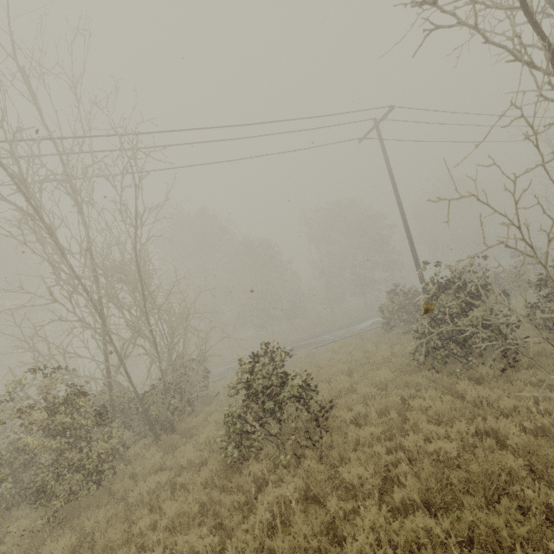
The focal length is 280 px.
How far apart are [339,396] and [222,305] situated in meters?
22.9

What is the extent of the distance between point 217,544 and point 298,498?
1604 millimetres

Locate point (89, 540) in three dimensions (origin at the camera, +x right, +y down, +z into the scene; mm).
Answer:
(-3872, 5445, 5723)

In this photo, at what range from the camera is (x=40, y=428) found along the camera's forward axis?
5.90m

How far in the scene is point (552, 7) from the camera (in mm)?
6078

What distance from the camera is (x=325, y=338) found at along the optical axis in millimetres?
22375

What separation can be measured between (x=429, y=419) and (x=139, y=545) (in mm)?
6995

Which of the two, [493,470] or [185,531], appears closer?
[493,470]

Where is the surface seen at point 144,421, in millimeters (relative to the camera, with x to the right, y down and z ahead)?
(-5310, 5760, 11070)

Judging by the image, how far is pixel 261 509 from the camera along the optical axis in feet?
15.6

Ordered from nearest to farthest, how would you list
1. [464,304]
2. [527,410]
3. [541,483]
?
[541,483] < [527,410] < [464,304]

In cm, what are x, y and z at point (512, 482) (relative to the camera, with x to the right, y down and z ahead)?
(394, 343, 462)

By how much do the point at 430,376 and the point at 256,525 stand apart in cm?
738

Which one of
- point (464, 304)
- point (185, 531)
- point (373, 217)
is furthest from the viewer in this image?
point (373, 217)

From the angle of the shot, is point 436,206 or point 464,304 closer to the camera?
point 464,304

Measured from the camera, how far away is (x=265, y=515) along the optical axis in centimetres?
474

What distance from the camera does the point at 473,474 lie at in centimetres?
441

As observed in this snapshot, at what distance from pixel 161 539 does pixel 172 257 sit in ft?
106

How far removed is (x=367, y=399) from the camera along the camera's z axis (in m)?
8.70

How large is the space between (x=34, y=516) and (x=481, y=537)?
31.0 feet

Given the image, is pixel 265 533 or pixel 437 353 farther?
pixel 437 353
